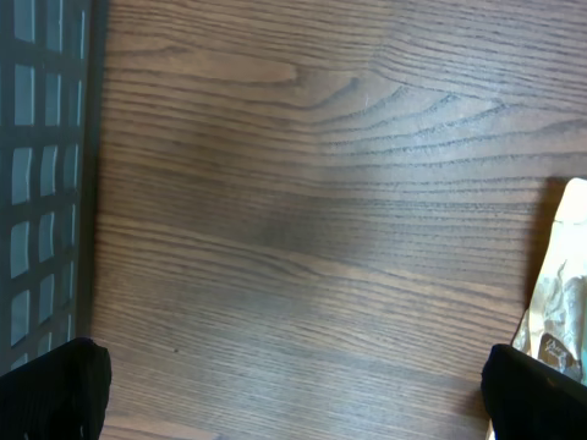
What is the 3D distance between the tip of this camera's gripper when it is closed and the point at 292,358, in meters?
0.216

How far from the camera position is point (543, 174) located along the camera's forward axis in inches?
10.15

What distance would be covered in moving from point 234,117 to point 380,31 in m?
0.109

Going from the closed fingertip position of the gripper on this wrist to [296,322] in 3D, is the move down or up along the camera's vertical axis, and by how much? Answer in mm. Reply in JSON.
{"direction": "down", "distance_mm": 41}

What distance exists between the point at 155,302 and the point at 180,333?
3.0 cm

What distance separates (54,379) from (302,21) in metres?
0.241

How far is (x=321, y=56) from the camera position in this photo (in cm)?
25.6

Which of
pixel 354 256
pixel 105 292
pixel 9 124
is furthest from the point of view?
pixel 105 292

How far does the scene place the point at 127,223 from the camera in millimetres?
289

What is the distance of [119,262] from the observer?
295 mm

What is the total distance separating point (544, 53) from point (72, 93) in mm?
281

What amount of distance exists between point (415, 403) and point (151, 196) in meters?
0.249

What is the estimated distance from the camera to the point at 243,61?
26.0 centimetres

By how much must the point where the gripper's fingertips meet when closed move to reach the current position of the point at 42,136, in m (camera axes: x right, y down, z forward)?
(-0.124, -0.076, 0.101)

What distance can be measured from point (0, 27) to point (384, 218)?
227 millimetres

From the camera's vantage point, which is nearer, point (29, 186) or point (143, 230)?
point (29, 186)

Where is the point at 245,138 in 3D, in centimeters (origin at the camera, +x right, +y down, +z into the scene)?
(-3.3, -5.5, 27.0)

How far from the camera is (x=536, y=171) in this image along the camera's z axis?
258 millimetres

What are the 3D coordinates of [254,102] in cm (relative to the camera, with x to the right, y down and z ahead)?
(-2.6, -7.8, 26.4)

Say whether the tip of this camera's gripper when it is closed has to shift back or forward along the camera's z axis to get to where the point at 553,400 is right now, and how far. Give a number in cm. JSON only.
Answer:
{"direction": "back", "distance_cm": 2.4}

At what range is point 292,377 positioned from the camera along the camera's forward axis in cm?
30.2

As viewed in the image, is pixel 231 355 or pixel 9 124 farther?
pixel 231 355

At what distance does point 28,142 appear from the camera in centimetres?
18.6

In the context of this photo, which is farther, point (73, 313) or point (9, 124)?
point (73, 313)

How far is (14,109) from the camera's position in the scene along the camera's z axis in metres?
0.172

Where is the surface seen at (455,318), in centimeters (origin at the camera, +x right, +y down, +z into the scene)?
(11.5, 7.0, 28.2)

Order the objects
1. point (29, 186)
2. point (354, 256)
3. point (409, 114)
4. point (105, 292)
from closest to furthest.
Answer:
point (29, 186) < point (409, 114) < point (354, 256) < point (105, 292)
